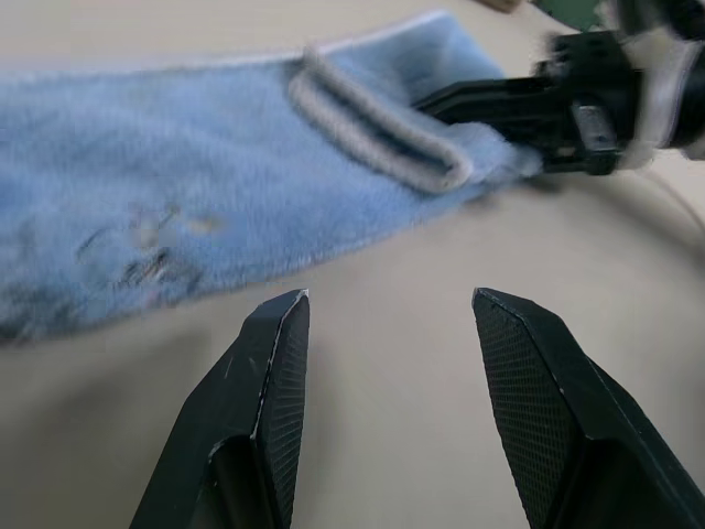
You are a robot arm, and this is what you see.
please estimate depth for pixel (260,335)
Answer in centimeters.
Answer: 7.7 cm
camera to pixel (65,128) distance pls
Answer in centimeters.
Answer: 13.4 cm
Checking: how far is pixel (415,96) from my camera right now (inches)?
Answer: 8.9 in
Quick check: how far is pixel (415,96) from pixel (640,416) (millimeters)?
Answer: 199 mm
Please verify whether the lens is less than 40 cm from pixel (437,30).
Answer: yep
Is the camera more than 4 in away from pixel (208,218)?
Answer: yep
